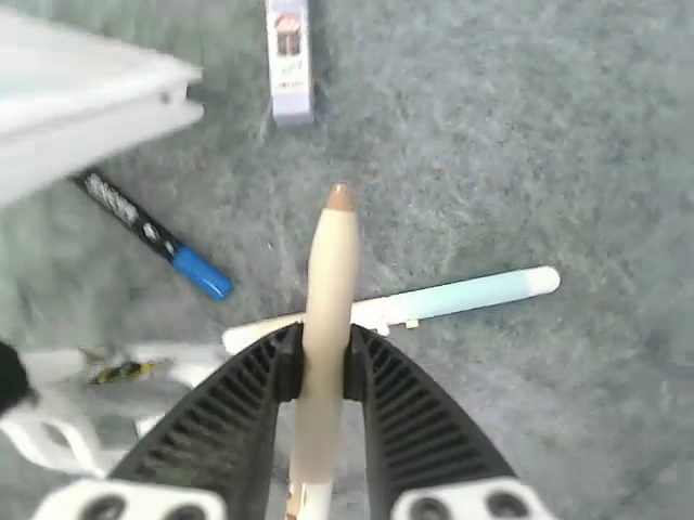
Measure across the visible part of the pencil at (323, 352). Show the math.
Real size ≈ 1.0 cm
Edges: (303, 350), (343, 354)
Size in the image = √((343 - 303)² + (354 - 350)²) = 40 px
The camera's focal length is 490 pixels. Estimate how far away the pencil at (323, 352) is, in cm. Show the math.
Depth = focal length × real size / size in the image = 490 × 1.0 / 40 = 12.2 cm
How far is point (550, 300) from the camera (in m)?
0.21
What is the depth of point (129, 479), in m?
0.08
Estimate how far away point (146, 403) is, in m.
0.21
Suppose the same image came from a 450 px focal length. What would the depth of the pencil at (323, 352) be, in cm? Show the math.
Depth = focal length × real size / size in the image = 450 × 1.0 / 40 = 11.2 cm
